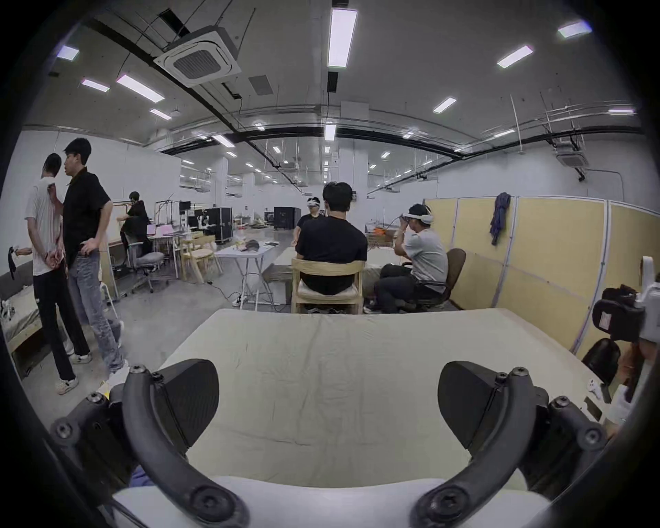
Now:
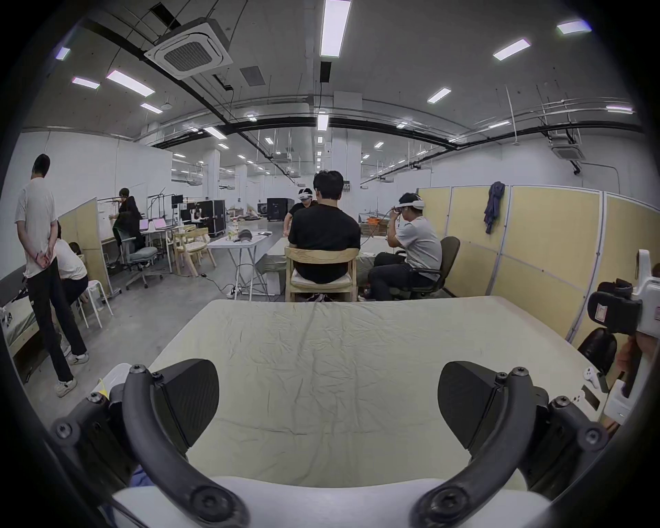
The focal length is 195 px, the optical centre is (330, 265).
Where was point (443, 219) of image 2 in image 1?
[449, 230]
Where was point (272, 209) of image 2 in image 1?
[279, 218]
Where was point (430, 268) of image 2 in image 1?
[436, 280]
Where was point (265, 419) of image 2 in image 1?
[270, 429]
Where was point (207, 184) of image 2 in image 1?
[215, 191]
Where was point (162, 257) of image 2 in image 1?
[168, 263]
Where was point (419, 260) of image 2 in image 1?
[425, 272]
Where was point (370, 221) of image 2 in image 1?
[376, 231]
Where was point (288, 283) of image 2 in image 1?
[294, 293]
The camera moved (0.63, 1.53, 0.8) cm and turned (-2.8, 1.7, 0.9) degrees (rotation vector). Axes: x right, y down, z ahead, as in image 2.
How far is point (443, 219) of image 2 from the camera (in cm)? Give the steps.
In image 1: (449, 230)
Lens distortion: too large to triangulate
Estimated depth ≈ 235.9 cm
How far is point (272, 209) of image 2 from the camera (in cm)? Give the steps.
In image 1: (279, 218)
Lens distortion: small
With the camera's turn undone = (279, 218) rotated by (2.8, -1.7, -0.9) degrees = (271, 208)
Disparity in x = 271 - 272 = -1 px, too small to triangulate
Estimated depth ≈ 807.1 cm
